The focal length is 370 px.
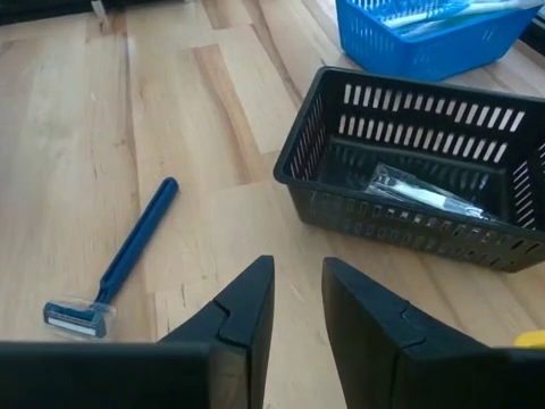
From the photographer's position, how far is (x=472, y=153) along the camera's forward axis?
26.0 cm

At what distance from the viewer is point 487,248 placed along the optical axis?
0.631 feet

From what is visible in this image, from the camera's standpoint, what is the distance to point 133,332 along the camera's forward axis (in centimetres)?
19.9

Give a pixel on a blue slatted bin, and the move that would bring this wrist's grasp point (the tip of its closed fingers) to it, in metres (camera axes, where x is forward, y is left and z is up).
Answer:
(433, 38), offset (0.173, -0.113, 0.147)

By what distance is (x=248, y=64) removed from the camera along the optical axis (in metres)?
0.362

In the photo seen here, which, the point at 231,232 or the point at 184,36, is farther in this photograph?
the point at 184,36

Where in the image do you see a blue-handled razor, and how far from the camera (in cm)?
(119, 261), 21.9 cm

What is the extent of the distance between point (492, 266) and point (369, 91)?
14.1cm

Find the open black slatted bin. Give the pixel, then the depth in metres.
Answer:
(442, 170), 0.262 metres

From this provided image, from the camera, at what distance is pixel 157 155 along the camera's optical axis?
0.935 feet

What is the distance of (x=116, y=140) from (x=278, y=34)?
0.686 ft

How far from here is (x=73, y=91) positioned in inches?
13.47

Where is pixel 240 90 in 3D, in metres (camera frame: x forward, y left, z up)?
(0.335, 0.029, 0.103)

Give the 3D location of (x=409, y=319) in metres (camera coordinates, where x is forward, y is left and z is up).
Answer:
(0.068, -0.025, -0.021)

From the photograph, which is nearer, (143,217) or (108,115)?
(143,217)

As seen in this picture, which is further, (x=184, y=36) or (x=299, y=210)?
(x=184, y=36)

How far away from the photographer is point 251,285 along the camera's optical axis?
8.3 centimetres

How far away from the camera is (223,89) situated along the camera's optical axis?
13.23 inches

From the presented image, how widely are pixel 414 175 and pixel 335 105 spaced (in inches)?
2.96

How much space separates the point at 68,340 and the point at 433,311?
19.9cm
